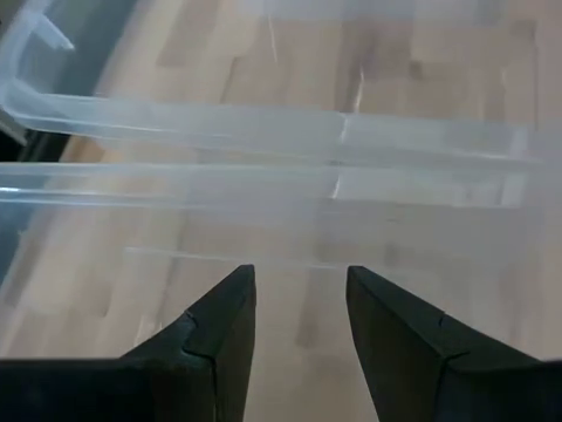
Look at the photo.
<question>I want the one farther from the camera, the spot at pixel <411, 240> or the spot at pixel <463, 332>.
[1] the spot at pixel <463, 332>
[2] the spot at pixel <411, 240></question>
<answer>[2] the spot at pixel <411, 240></answer>
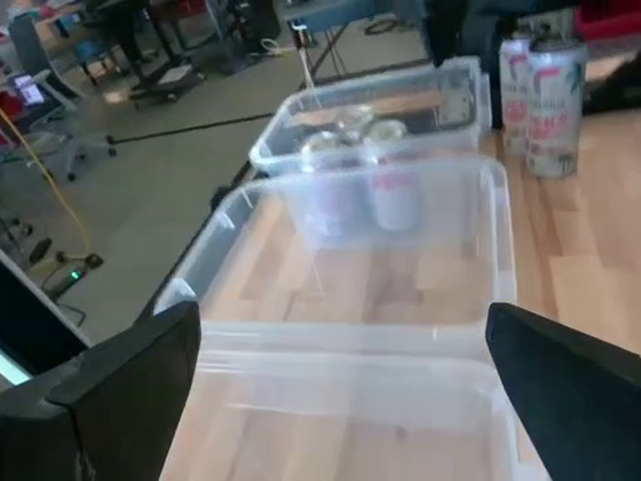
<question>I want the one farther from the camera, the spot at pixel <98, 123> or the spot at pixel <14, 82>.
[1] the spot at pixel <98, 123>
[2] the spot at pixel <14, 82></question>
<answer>[1] the spot at pixel <98, 123></answer>
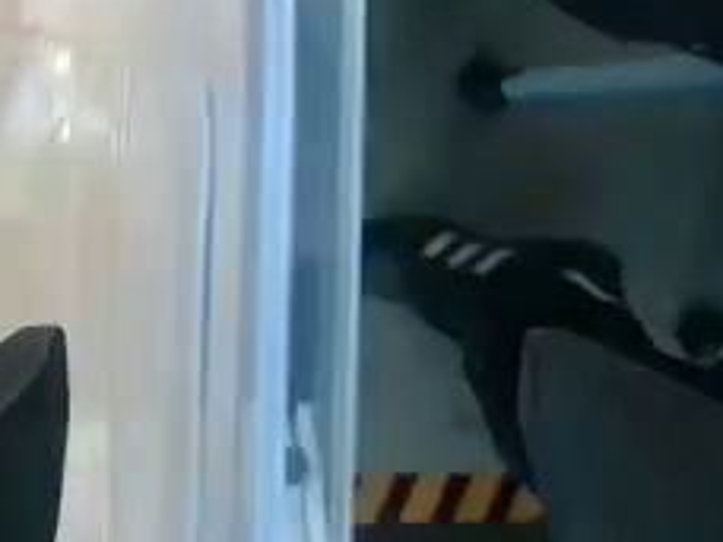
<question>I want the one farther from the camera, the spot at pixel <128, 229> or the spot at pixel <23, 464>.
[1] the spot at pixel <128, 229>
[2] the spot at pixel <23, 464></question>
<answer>[1] the spot at pixel <128, 229></answer>
